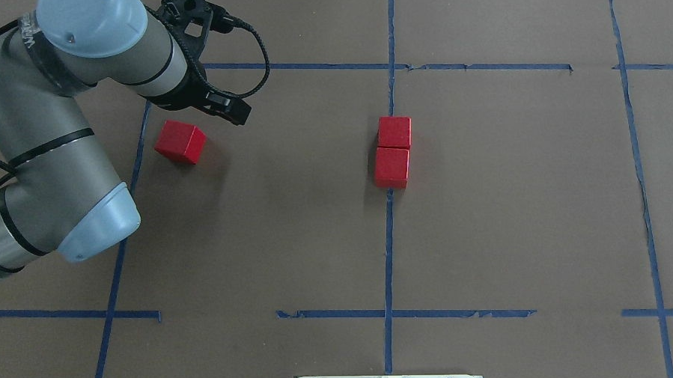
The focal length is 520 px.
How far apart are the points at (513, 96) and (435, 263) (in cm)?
30.8
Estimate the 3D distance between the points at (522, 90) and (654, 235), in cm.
30.3
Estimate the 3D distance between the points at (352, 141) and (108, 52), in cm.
43.4
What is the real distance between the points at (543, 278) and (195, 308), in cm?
50.9
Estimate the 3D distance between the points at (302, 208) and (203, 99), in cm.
24.6
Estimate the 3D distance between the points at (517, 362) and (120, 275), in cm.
58.8
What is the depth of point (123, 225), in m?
0.495
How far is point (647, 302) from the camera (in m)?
0.764
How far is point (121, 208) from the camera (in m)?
0.498
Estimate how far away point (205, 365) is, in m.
0.731
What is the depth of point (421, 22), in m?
0.931
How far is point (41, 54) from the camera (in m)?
0.459
